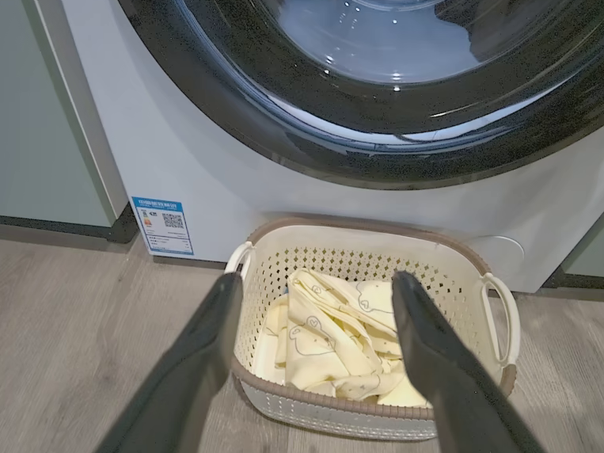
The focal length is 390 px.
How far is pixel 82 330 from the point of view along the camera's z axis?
562 millimetres

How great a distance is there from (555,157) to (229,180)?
0.366 m

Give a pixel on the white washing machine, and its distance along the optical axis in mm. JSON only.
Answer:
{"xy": [193, 156], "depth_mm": 456}

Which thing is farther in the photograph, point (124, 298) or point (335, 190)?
point (124, 298)

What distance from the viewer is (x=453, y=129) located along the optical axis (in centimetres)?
35.6

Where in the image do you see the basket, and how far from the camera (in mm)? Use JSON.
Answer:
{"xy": [360, 418], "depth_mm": 360}

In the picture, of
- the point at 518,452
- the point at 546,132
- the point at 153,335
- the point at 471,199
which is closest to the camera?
the point at 518,452

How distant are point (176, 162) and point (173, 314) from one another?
0.235 metres

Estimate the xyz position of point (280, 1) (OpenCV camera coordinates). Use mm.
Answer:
(-19, -201, 342)

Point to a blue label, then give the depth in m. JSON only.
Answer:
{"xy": [162, 224], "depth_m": 0.556}

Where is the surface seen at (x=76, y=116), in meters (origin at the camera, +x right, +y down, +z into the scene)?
(-0.257, -0.126, 0.446)

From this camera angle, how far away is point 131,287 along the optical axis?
61.2cm

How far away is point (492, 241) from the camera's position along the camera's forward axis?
1.640 feet

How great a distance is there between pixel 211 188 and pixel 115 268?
0.880 ft

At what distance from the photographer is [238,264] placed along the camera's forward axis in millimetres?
466

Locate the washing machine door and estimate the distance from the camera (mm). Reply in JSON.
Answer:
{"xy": [257, 85], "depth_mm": 363}

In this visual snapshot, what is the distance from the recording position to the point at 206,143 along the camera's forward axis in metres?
0.439

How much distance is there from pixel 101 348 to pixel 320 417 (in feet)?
1.100

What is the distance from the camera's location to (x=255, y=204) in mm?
502

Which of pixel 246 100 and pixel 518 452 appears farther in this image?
pixel 246 100

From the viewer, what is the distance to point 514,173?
41.7cm
